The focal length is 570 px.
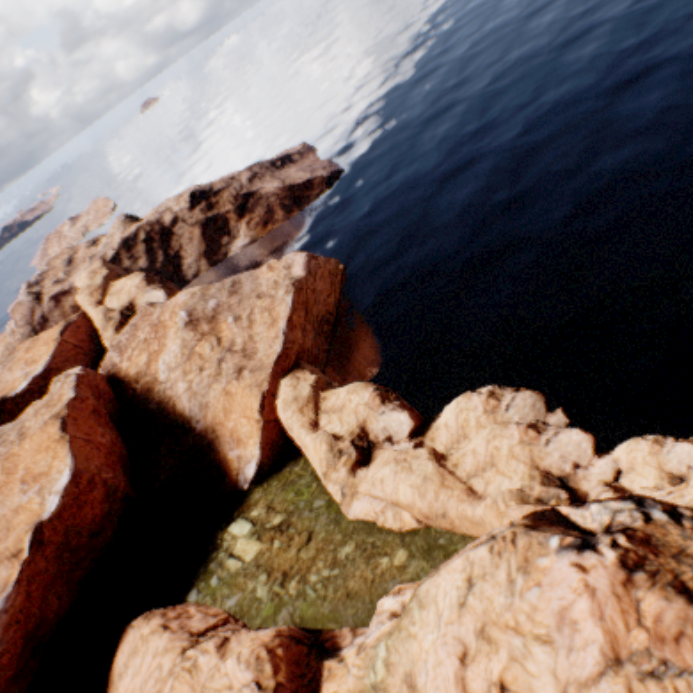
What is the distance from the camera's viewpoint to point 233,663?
25322 millimetres

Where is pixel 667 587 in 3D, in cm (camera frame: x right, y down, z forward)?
(1032, 772, 1760)

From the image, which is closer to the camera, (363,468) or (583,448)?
(583,448)

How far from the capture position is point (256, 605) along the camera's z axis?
3294 centimetres

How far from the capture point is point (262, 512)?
4000cm

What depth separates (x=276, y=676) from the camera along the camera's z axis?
24.3 metres

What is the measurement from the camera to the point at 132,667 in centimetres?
3033

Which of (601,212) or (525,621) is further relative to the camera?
(601,212)

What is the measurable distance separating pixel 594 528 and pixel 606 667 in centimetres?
648

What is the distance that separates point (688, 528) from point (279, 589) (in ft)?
72.9

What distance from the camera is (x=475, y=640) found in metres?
19.1

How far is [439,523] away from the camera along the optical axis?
102 ft

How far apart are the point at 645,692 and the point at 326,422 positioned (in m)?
26.8

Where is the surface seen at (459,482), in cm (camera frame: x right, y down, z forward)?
(640, 760, 3136)

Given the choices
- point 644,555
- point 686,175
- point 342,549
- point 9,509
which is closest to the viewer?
point 644,555

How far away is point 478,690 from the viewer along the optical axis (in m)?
18.6

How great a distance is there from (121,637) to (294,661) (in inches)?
563

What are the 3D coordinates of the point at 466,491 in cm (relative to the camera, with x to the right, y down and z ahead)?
(667, 795, 3078)

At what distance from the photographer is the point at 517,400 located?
118ft

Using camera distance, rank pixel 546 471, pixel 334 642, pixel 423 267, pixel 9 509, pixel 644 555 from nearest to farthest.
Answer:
pixel 644 555, pixel 334 642, pixel 546 471, pixel 9 509, pixel 423 267

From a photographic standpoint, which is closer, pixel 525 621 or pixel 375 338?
pixel 525 621

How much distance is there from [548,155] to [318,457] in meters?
40.2

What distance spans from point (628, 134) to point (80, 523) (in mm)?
56694
